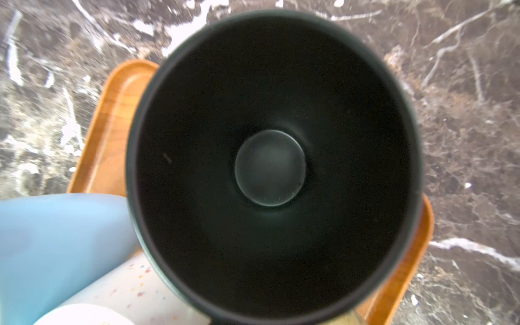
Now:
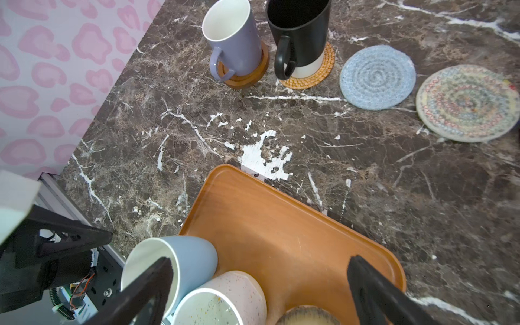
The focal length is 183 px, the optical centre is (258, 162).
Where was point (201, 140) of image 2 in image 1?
[88, 20]
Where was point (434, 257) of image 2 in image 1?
[467, 185]
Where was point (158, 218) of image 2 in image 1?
[35, 170]
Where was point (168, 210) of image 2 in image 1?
[50, 154]
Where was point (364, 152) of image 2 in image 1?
[383, 28]
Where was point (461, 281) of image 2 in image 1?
[498, 213]
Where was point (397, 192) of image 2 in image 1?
[429, 93]
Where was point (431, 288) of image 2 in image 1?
[457, 226]
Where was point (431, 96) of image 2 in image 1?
out of view
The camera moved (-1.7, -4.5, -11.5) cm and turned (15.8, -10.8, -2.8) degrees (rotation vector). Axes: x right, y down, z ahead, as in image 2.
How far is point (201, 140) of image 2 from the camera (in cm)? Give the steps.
In image 1: (88, 20)
Lens distortion: small, but non-square pixels can throw off triangulation
Depth ≈ 36.8 cm
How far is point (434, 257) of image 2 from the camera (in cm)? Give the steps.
In image 1: (467, 185)
Lens distortion: small, but non-square pixels can throw off triangulation
Depth ≈ 21.9 cm
